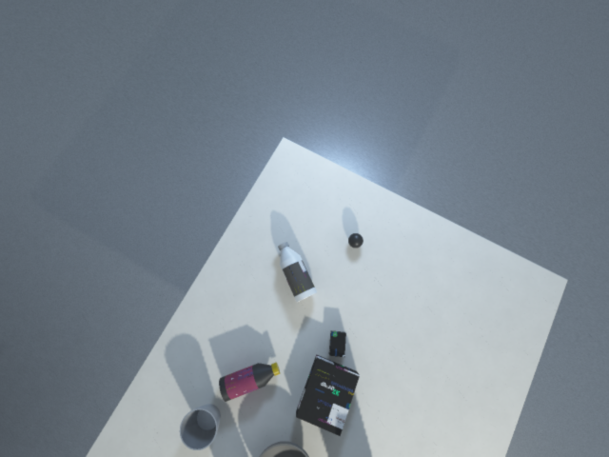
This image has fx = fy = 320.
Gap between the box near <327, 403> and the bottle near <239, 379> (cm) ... 7
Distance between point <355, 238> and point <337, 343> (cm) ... 28
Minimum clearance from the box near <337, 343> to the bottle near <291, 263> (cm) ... 11
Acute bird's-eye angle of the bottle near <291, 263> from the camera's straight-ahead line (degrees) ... 25
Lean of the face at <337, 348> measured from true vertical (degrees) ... 90
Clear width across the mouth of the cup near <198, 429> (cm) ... 8
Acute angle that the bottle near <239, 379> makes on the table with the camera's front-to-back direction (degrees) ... 70
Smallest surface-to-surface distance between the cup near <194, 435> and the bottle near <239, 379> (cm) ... 3
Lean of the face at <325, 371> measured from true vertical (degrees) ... 90
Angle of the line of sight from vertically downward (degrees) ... 13
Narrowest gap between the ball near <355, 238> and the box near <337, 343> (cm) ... 23
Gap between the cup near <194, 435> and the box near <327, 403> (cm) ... 18
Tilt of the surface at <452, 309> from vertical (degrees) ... 90
